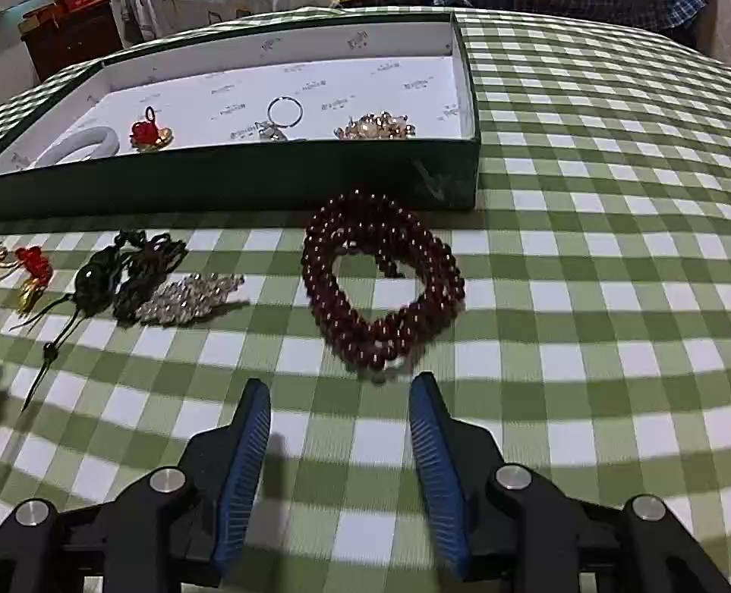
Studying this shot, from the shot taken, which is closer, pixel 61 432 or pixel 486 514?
pixel 486 514

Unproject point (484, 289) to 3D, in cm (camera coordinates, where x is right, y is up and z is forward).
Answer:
(4.2, 0.2, 16.2)

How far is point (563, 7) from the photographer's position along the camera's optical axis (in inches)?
29.53

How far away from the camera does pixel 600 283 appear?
159mm

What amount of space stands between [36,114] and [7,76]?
2.373 m

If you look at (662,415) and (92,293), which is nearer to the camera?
(662,415)

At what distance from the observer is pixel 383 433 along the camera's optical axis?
5.08 inches

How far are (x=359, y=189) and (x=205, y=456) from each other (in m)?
0.132

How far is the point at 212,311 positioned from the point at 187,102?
8.71 inches

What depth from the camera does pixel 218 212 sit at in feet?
0.684

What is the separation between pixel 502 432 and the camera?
12.5 cm

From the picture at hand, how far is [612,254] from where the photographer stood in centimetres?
16.9

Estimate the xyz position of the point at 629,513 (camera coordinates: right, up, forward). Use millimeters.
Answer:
(48, -39, 67)

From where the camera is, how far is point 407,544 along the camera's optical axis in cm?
10.6

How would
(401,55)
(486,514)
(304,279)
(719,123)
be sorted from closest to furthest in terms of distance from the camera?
(486,514)
(304,279)
(719,123)
(401,55)

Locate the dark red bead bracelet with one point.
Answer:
(382, 289)

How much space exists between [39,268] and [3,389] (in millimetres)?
66

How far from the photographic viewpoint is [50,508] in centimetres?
6.2
